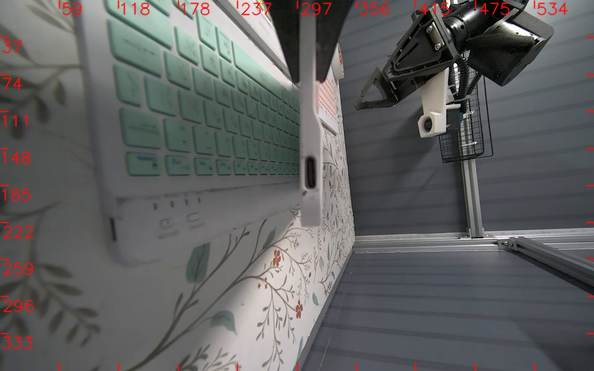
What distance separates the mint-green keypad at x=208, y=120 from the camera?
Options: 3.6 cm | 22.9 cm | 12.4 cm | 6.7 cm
12.4 cm
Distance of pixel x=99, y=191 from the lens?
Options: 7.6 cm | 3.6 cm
7.6 cm
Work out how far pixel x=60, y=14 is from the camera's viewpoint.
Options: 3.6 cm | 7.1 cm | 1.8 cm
7.1 cm
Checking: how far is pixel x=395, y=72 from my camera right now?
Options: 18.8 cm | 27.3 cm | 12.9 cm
27.3 cm
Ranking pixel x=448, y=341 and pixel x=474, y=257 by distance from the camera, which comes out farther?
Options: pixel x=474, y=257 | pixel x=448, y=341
pixel x=474, y=257
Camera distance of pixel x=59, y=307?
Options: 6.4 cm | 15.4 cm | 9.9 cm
6.4 cm
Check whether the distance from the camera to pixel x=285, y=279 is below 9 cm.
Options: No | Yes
No
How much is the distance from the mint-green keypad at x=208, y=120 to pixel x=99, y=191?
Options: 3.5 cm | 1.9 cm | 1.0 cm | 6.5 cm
6.5 cm
